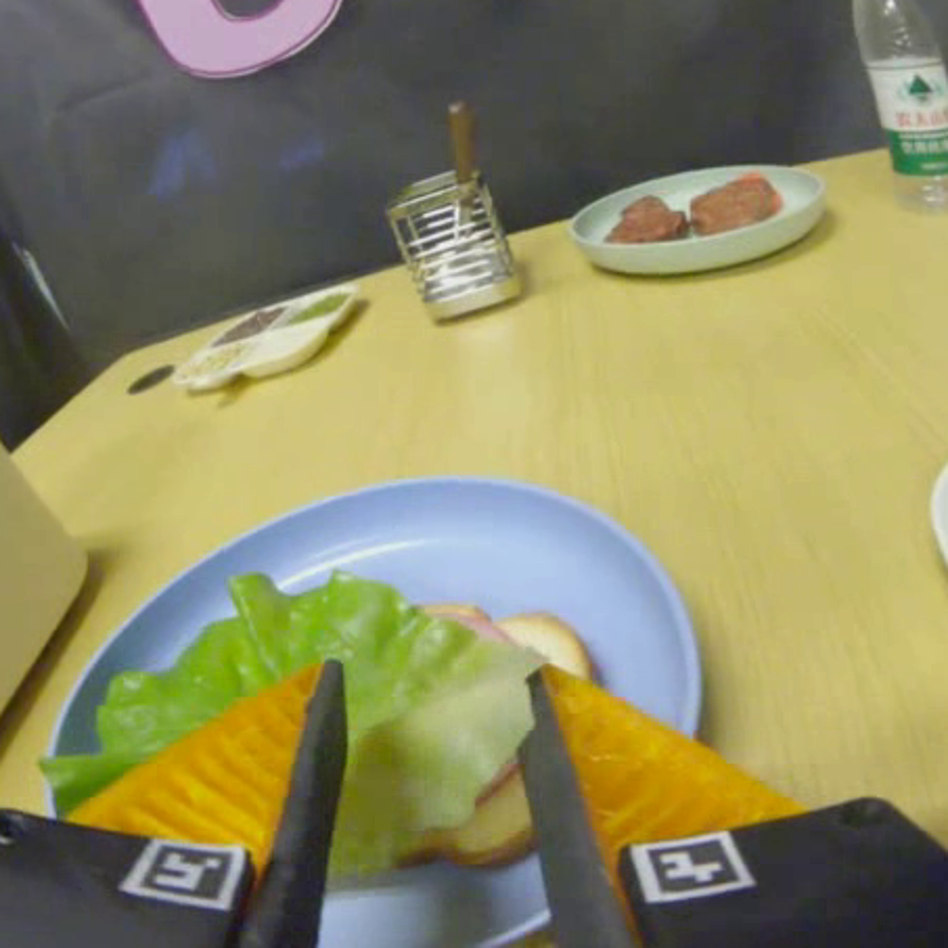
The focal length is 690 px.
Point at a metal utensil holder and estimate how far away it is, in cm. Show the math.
Location: (453, 243)
Opposite edges: (405, 262), (501, 227)
Size in the image = √((501 − 405)² + (262 − 227)²) = 102 px
Real size ≈ 8.1 cm
Distance from the camera = focal length × real size / size in the image = 690 × 8.1 / 102 = 54.8 cm
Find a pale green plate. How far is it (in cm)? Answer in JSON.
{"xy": [697, 218], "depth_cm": 49.9}
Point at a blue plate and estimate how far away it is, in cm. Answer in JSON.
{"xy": [593, 570], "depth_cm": 21.0}
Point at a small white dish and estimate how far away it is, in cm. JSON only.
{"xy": [268, 337], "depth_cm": 61.6}
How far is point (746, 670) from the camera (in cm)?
17.5
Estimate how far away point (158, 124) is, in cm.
80.4
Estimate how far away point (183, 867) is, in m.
0.062
